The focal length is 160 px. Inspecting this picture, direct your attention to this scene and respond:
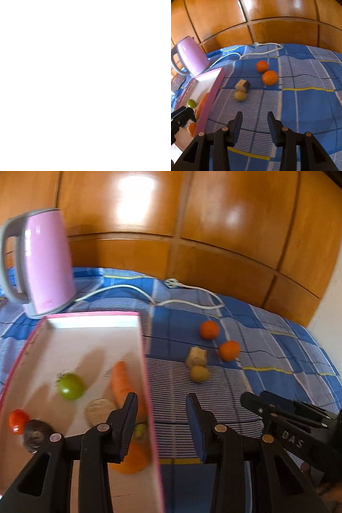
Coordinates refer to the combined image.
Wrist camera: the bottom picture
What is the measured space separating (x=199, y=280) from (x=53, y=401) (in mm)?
503

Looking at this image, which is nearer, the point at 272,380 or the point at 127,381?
the point at 127,381

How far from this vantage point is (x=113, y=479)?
4.18 inches

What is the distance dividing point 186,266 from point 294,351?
41.6 cm

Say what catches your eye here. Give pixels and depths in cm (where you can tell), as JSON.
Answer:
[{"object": "orange", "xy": [131, 460], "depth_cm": 10.6}, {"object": "green tomato", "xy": [71, 386], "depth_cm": 15.1}, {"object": "pink kettle", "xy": [41, 260], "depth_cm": 20.5}, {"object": "red tomato", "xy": [18, 421]}, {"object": "pink-rimmed tray", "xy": [88, 321], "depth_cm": 26.2}, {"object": "dark fruit", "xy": [34, 434], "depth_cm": 9.6}]

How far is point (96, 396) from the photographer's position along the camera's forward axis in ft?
0.571

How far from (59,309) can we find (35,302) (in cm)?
5.9

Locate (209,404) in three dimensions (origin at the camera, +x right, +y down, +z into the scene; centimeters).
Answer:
(5.4, 8.4, 20.5)

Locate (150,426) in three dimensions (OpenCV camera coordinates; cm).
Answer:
(-1.9, 7.9, 13.7)

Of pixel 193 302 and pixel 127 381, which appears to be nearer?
pixel 127 381

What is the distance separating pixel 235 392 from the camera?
0.745 feet

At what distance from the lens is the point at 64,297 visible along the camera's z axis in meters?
0.291

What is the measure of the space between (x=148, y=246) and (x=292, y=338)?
0.546 metres

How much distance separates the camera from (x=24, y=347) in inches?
6.73

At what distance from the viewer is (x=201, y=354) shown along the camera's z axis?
24.0 centimetres

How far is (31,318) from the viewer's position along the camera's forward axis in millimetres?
261

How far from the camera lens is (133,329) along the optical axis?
0.280 metres
